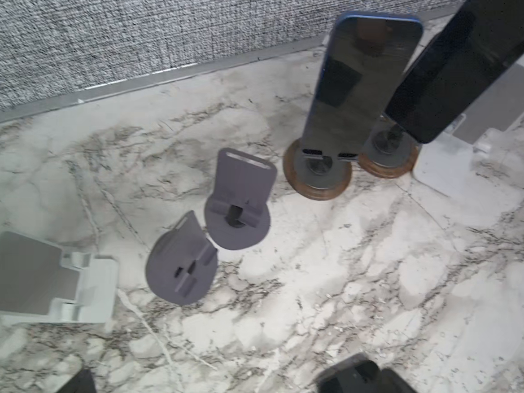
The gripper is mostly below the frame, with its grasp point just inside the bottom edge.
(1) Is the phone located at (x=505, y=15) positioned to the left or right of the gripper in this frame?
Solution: right
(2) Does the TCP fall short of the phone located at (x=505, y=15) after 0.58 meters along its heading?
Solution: nope
